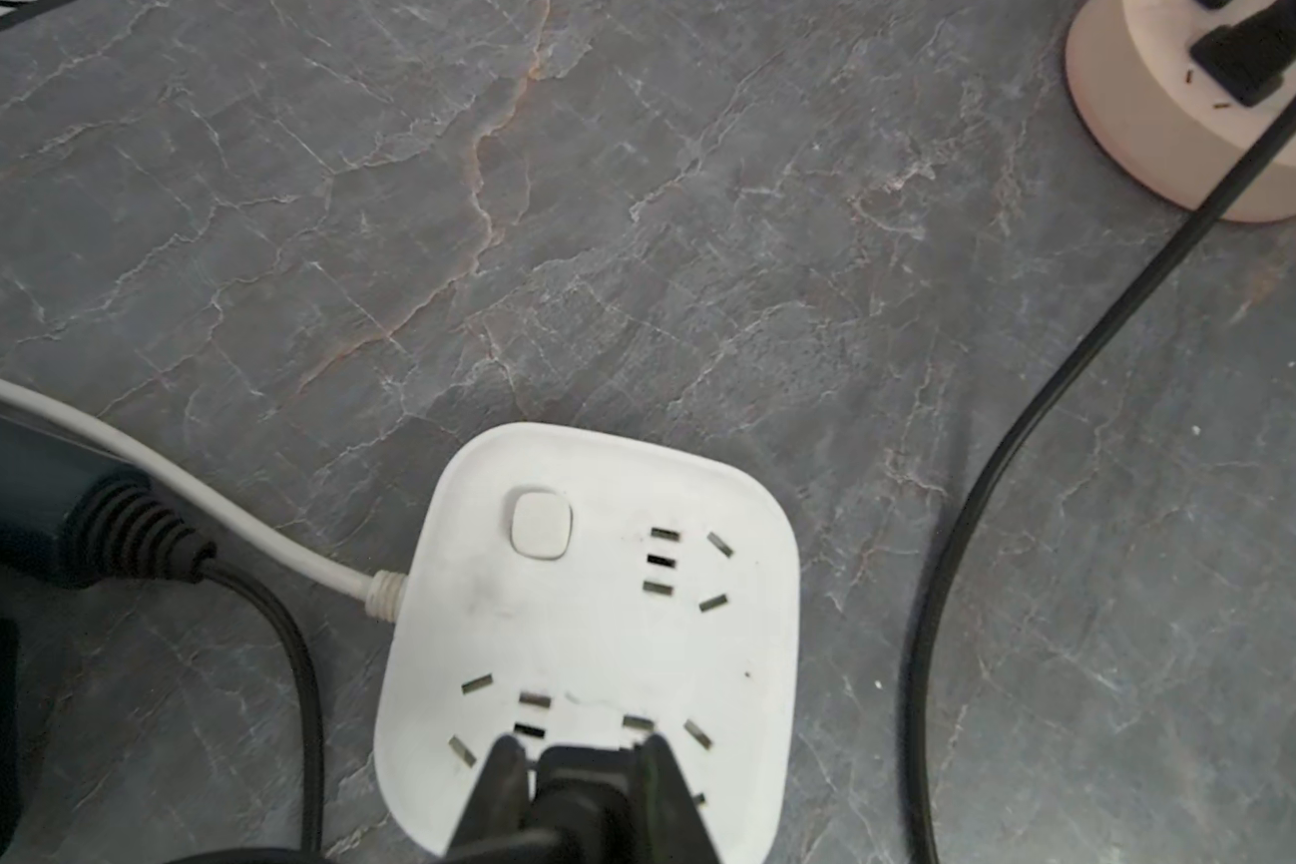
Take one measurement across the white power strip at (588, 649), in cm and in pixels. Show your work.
Physical size ≈ 9.8 cm
Edge pixels: (396, 628), (795, 673)
Apparent size = √((795 − 396)² + (673 − 628)²) = 402 px
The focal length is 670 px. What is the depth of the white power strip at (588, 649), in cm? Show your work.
Distance from the camera = focal length × physical size / apparent size = 670 × 9.8 / 402 = 16.3 cm
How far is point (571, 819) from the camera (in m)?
0.08
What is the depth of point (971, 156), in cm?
25.0
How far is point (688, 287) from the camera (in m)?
0.23
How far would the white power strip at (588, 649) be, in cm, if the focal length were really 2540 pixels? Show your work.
Distance from the camera = focal length × physical size / apparent size = 2540 × 9.8 / 402 = 61.9 cm
